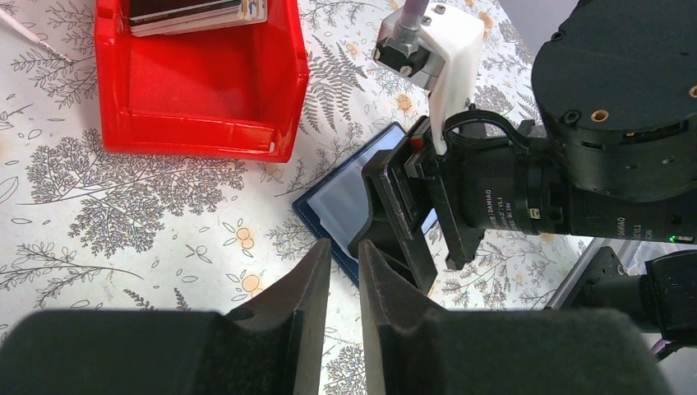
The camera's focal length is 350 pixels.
Question: How far are the gripper fingertips from the red bin located at (201, 90) in cm?
Answer: 20.8 cm

